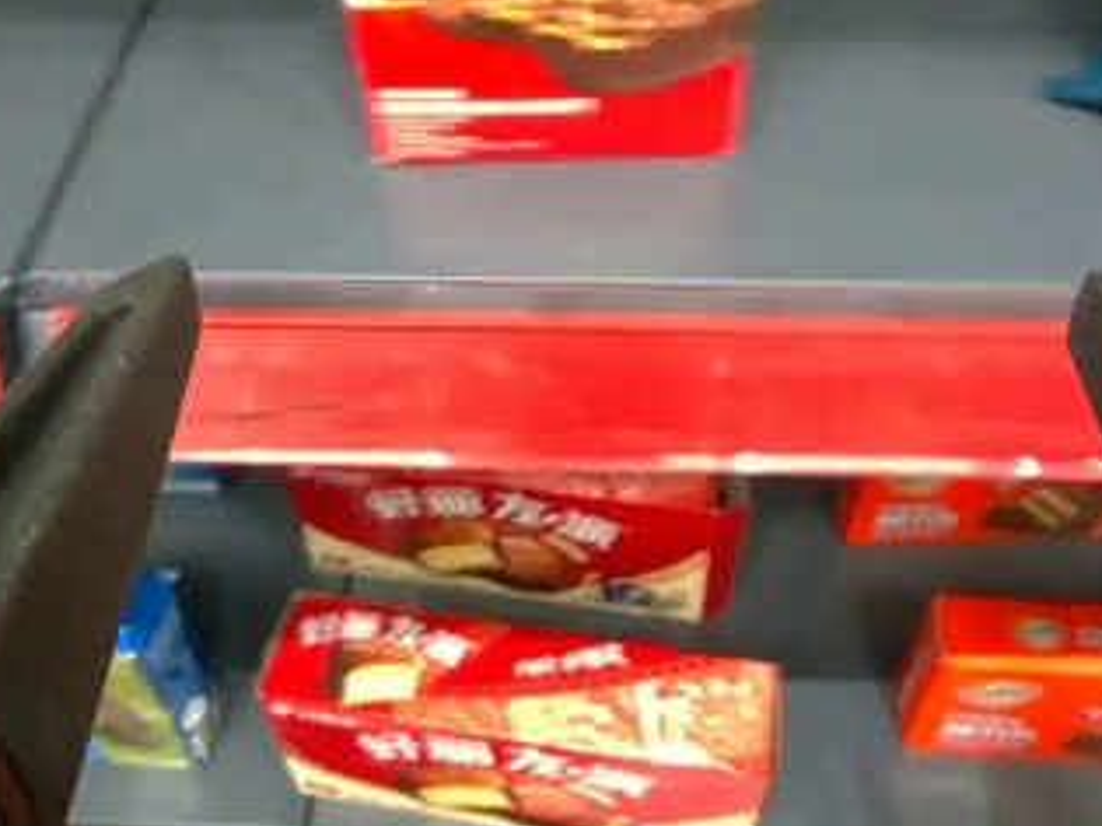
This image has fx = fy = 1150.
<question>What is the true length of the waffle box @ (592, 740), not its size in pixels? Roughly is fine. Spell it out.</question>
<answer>twenty-three centimetres</answer>
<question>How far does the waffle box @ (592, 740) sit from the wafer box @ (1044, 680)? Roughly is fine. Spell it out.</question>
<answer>twenty-two centimetres</answer>
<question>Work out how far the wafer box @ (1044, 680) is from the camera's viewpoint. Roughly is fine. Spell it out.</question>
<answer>fifty-three centimetres</answer>
